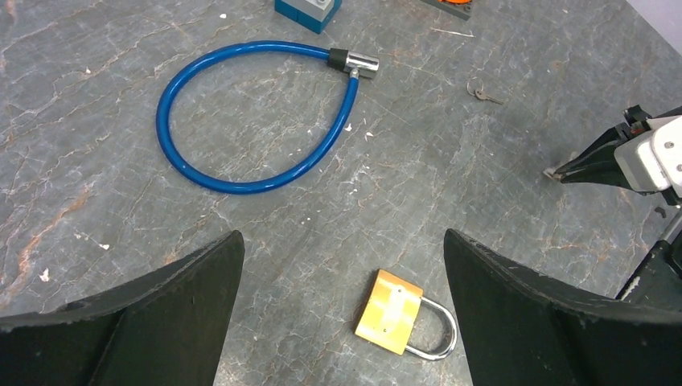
Do I correct left or right to get aligned with the small key seen at (479, 92)? Tell me briefly.
Looks like right.
What left-right shift would put the TCP in line with the padlock seen at (396, 297)? Tell me briefly.
5.1 centimetres to the right, more or less.
Approach-axis distance from fingertips to the small key seen at (479, 92), please. Tell me briefly.
Around 31.5 centimetres forward.
